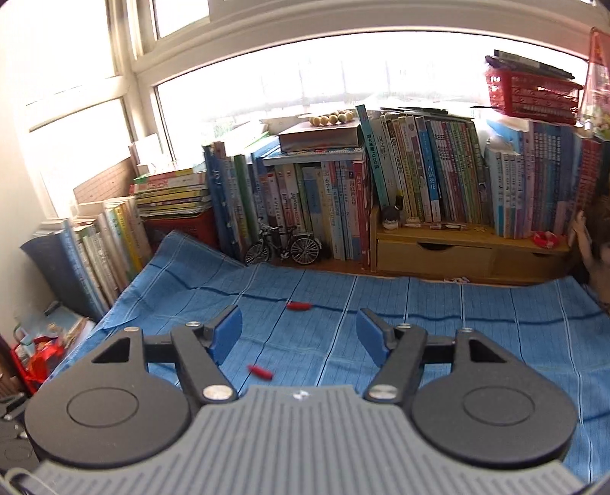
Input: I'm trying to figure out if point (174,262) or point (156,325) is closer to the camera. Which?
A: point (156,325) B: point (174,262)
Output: A
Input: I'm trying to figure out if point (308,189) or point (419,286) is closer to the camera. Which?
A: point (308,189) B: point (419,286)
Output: B
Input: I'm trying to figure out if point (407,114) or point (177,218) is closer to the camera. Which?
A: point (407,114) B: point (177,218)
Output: A
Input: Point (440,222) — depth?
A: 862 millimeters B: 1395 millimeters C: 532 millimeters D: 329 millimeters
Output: C
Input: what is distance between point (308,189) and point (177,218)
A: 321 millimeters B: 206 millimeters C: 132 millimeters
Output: A
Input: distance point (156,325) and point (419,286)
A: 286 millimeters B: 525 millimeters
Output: B
